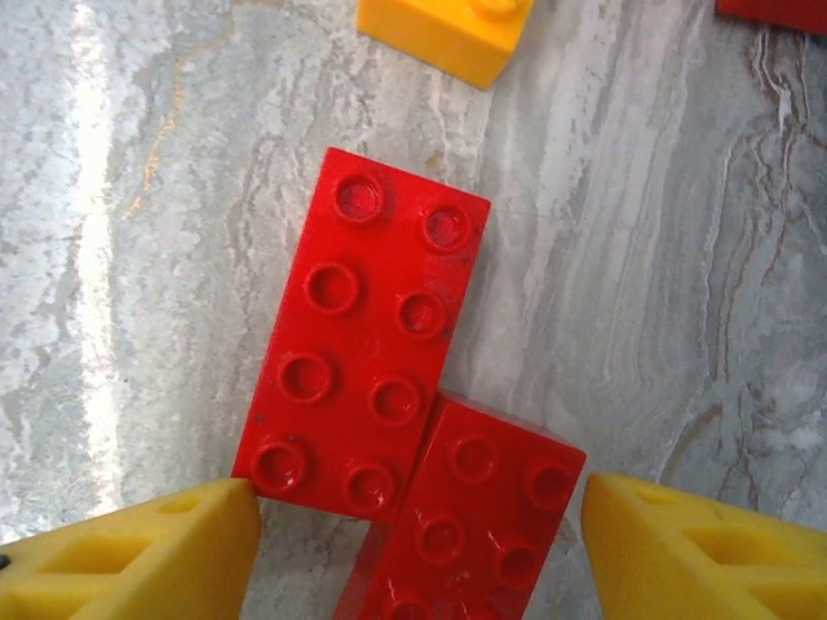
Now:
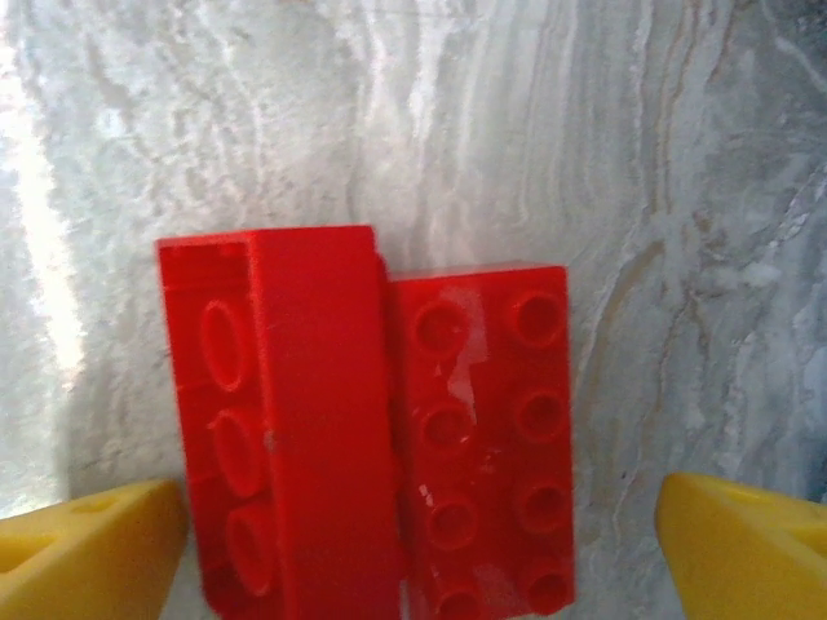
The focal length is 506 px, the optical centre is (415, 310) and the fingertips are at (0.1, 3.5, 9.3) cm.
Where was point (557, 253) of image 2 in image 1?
[632, 410]
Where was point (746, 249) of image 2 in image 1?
[793, 417]
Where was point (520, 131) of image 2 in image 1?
[609, 309]
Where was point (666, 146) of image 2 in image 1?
[727, 327]
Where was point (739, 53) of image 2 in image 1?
[790, 256]
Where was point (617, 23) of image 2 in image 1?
[691, 228]
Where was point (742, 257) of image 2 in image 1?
[789, 423]
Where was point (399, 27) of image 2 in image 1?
[522, 225]
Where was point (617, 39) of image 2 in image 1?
[690, 240]
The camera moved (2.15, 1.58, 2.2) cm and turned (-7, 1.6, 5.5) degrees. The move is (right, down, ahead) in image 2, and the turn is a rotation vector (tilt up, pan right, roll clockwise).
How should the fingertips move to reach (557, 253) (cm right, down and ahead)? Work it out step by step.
In image 1: (632, 410)
Lens distortion: small
With the camera's turn undone = (632, 410) rotated by (7, -1.6, -5.5) degrees = (618, 326)
Disparity in y = 326 - 253 = 73 px
Pixels from centre = 326 - 310 = 16 px
Depth = (focal length * move down - pixels from centre * move ahead) / disparity = (506 * 1.58 - 16 * 2.2) / 73 = (799.48 - 35.2) / 73 = 764.28 / 73 = 10.5 cm
Right of the camera = (x - centre x) * depth / focal length = (557 - 415) * 10.5 / 506 = 2.9 cm
Down from the camera = (y - centre y) * depth / focal length = (253 - 310) * 10.5 / 506 = -1.2 cm
From the fingertips = (right, down, depth) - fingertips = (2.9, -1.2, 10.5) - (0.1, 3.5, 9.3) = (2.8, -4.7, 1.2) cm
Between the fingers? no
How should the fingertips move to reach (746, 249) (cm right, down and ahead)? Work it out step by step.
In image 1: (793, 417)
Lens distortion: small
With the camera's turn undone = (793, 417) rotated by (7, -1.6, -5.5) degrees = (772, 318)
Disparity in y = 318 - 249 = 69 px
Pixels from centre = 318 - 310 = 8 px
Depth = (focal length * move down - pixels from centre * move ahead) / disparity = (506 * 1.58 - 8 * 2.2) / 69 = (799.48 - 17.6) / 69 = 781.88 / 69 = 11.3 cm
Right of the camera = (x - centre x) * depth / focal length = (746 - 415) * 11.3 / 506 = 7.4 cm
Down from the camera = (y - centre y) * depth / focal length = (249 - 310) * 11.3 / 506 = -1.4 cm
From the fingertips = (right, down, depth) - fingertips = (7.4, -1.4, 11.3) - (0.1, 3.5, 9.3) = (7.3, -4.9, 2.0) cm
Between the fingers? no
